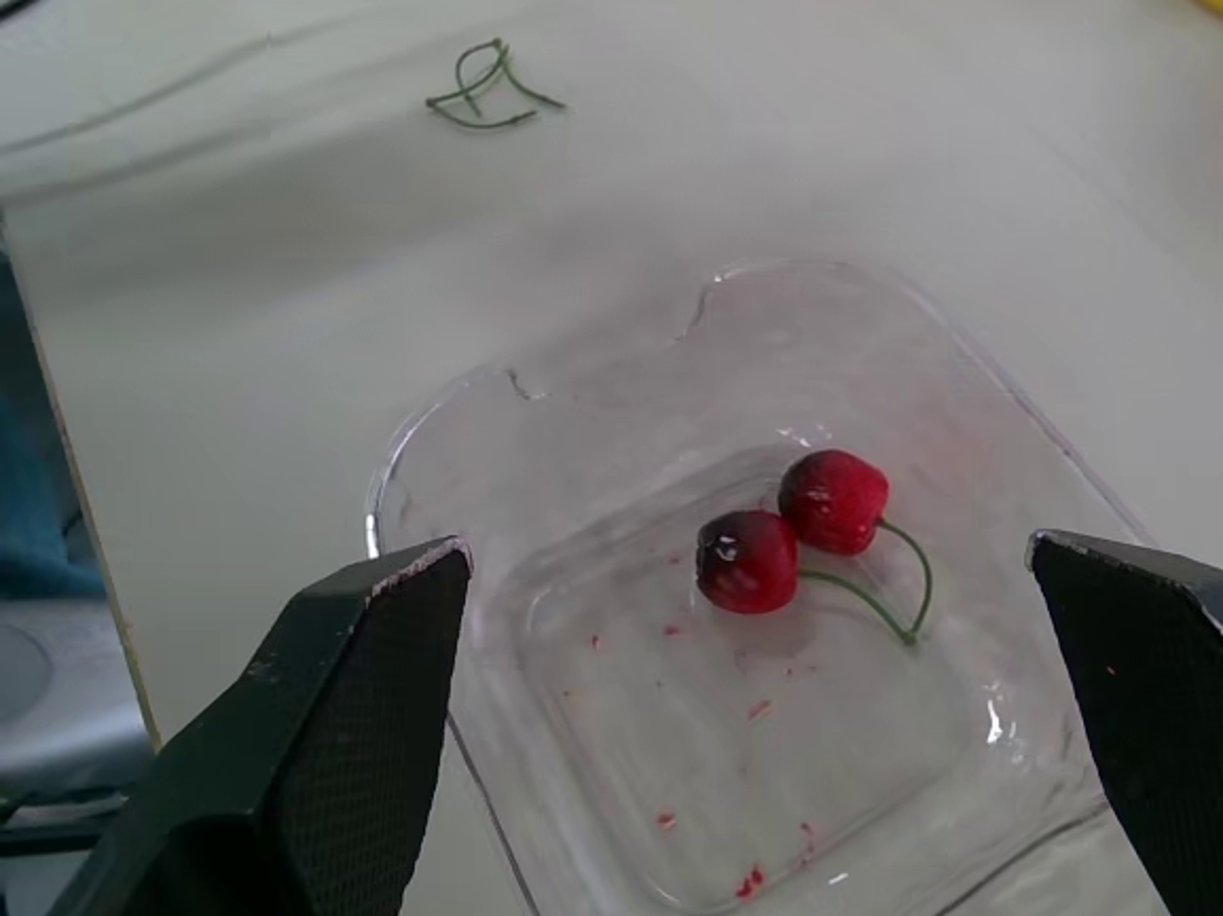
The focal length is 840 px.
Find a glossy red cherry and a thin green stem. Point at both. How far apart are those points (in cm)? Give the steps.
Glossy red cherry: at (745, 548), depth ≈ 23.5 cm
Thin green stem: at (811, 574), depth ≈ 25.0 cm
Difference across the image ≈ 2.3 cm
Depth difference = 25.0 - 23.5 = 1.5 cm
Distance = sqrt(difference across the image^2 + depth difference^2) = sqrt(2.3^2 + 1.5^2) = 2.7 cm
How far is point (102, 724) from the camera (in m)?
0.384
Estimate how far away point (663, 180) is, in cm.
33.8
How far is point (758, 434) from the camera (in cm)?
27.6
